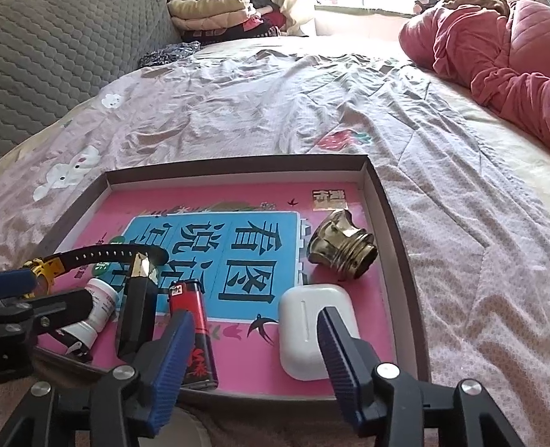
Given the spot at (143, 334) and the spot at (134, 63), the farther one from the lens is the spot at (134, 63).
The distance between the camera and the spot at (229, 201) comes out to 28 centimeters.
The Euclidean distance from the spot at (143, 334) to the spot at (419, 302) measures 16 centimeters.
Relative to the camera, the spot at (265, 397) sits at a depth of 11 centimeters.
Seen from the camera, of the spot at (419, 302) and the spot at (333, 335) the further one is the spot at (419, 302).
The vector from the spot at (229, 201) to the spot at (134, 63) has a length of 128 centimeters.
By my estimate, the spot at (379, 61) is 71 centimeters from the camera.
